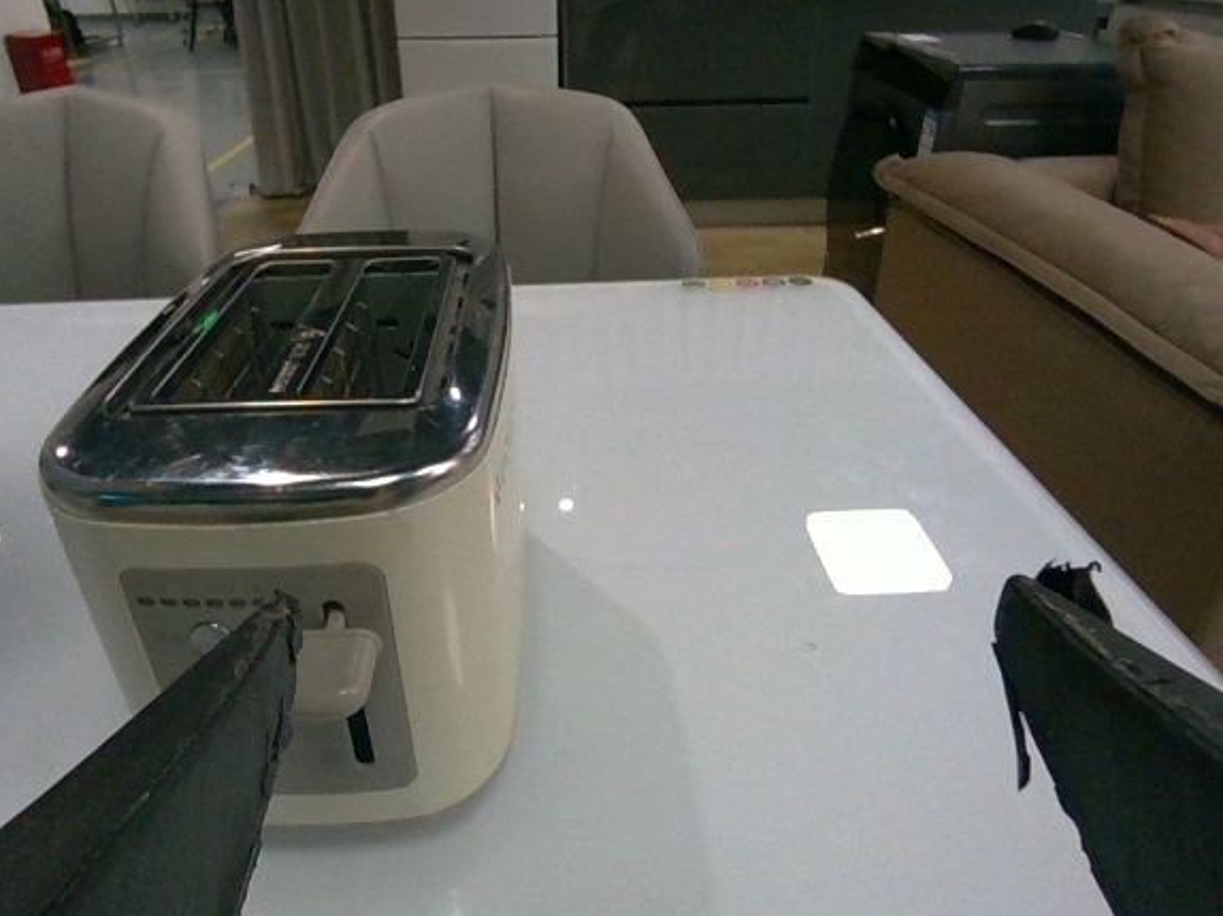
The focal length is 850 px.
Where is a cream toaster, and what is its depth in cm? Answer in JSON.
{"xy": [307, 512], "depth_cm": 24.7}
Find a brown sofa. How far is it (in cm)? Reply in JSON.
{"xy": [1055, 256], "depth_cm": 120.5}
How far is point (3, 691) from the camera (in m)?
0.427
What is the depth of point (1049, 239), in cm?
122.8
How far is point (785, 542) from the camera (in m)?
0.519
